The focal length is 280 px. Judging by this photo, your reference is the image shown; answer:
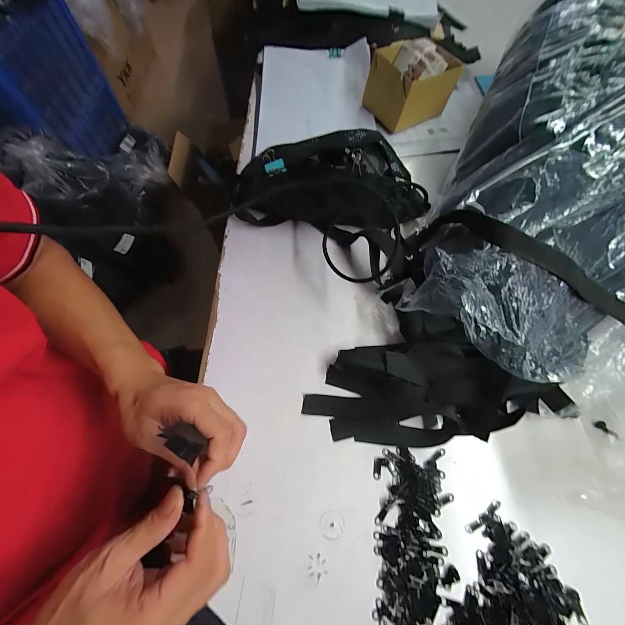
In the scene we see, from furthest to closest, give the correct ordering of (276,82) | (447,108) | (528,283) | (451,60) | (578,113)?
(276,82) > (447,108) > (451,60) > (578,113) > (528,283)

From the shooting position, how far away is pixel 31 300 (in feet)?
0.97

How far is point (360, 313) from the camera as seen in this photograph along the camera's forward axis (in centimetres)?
39.1

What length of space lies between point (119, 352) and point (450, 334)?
14.72 inches

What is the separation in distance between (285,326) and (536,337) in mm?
281

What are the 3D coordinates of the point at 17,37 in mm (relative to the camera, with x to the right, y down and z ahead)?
(-946, -884, 914)

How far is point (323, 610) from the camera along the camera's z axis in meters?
0.27

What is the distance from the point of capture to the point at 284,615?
0.882 feet

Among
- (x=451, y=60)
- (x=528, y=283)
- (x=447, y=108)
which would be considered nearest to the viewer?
(x=528, y=283)

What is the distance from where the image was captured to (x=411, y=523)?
0.971 feet

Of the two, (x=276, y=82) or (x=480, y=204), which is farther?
(x=276, y=82)

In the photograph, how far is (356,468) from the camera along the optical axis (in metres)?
0.32

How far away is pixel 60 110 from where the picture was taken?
42.41 inches

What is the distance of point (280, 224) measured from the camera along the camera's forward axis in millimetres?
441

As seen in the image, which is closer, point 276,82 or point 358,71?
point 358,71

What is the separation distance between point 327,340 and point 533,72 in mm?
449

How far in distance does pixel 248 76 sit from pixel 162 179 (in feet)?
2.49

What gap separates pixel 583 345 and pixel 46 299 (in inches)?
22.79

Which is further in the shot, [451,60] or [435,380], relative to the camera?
[451,60]

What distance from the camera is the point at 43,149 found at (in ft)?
2.63

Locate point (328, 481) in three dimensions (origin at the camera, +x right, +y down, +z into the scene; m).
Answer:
(0.018, 0.185, 0.310)

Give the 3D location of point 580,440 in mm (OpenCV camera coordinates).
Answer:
(316, 151, 335)

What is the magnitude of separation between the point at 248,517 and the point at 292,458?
69 millimetres
